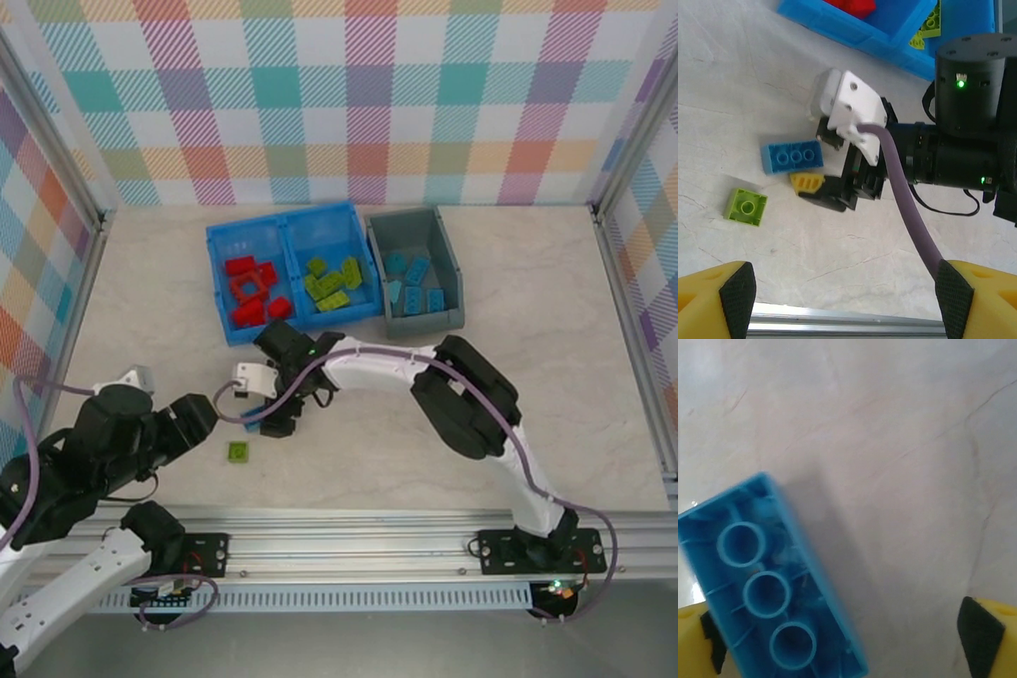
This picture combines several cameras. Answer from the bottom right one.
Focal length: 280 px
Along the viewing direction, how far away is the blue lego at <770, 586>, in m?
roughly 0.089 metres
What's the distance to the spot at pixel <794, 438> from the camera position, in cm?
roughly 10.4 centimetres
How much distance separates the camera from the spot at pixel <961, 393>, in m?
roughly 0.107 metres
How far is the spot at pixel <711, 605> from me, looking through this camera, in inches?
roughly 3.0 inches
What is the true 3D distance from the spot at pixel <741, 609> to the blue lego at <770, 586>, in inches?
roughly 0.4 inches
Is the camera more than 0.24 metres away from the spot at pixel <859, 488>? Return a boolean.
false
